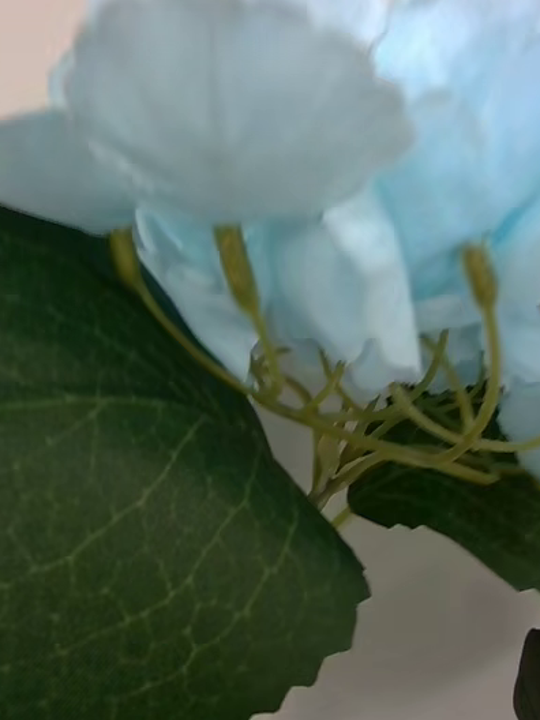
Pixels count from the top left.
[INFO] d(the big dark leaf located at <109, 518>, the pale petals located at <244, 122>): 4.5 centimetres
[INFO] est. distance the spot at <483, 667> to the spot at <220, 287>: 15.7 centimetres
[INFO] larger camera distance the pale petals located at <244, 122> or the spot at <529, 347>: the spot at <529, 347>
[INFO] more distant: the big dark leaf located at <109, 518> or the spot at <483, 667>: the spot at <483, 667>
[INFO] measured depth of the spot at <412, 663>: 15.8 centimetres
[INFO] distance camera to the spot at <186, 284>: 7.2 centimetres
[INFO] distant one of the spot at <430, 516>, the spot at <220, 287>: the spot at <430, 516>
